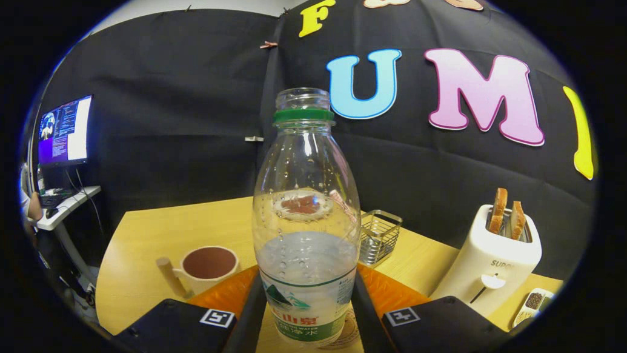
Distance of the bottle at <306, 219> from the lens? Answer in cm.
The depth is 9.1 centimeters.
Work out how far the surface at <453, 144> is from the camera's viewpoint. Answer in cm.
About 41.1 centimeters.
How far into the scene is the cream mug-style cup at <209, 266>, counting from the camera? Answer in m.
0.224 meters or so.
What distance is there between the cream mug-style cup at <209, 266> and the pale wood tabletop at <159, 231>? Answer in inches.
11.6 inches
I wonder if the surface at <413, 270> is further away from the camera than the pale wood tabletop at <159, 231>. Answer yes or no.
No
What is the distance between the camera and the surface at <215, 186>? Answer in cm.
Approximately 97.1 centimeters.
